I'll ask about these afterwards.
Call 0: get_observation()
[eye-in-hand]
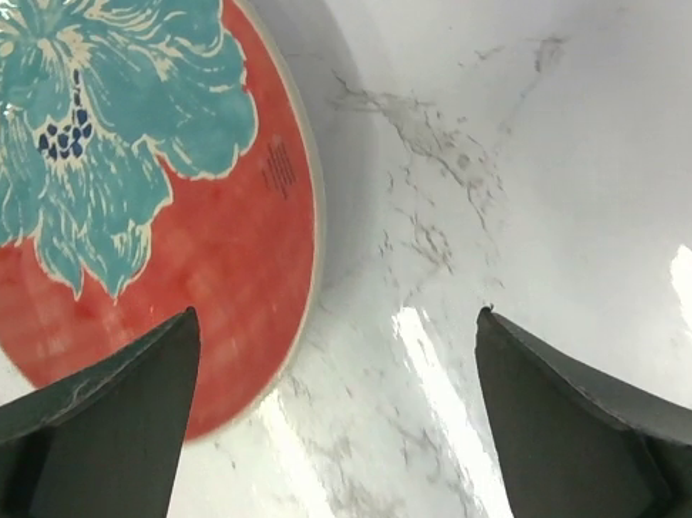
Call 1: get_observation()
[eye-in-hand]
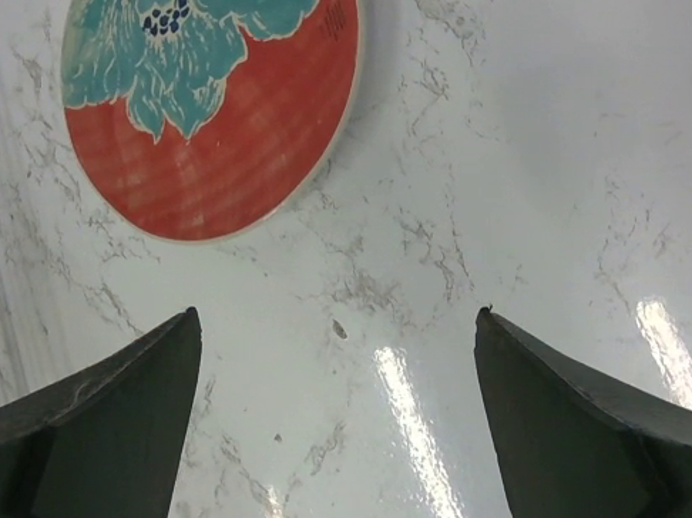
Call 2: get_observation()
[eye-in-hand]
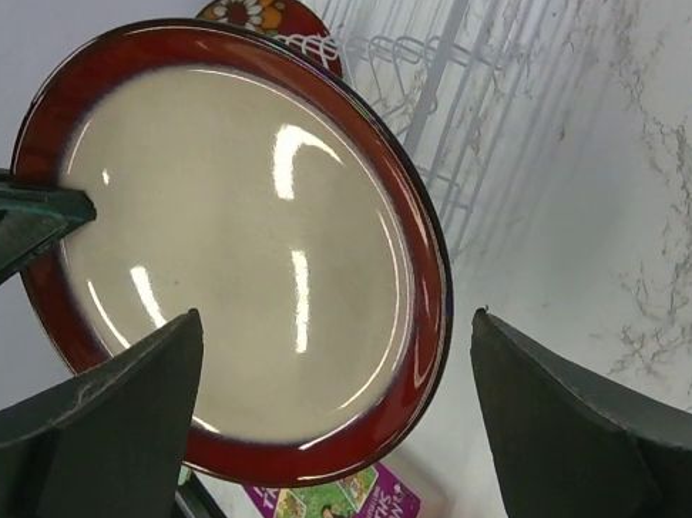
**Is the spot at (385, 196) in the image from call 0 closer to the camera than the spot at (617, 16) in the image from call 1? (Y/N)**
Y.

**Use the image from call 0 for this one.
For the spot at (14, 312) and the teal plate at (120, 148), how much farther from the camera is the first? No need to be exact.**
4cm.

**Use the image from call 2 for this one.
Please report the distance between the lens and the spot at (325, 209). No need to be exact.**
21cm.

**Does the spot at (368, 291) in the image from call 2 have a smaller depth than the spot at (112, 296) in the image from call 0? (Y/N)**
Y.

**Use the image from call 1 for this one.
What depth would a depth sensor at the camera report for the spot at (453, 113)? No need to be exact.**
28cm.

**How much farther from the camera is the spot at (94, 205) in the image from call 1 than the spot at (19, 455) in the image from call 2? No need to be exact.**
33cm.

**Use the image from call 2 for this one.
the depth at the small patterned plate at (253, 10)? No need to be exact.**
51cm.

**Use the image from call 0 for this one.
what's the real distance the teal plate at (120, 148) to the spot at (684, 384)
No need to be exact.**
23cm.

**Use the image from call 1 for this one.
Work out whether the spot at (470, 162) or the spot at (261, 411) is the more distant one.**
The spot at (261, 411).

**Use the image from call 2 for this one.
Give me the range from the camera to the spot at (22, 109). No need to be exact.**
72cm.

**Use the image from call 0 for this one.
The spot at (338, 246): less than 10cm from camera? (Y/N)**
N.

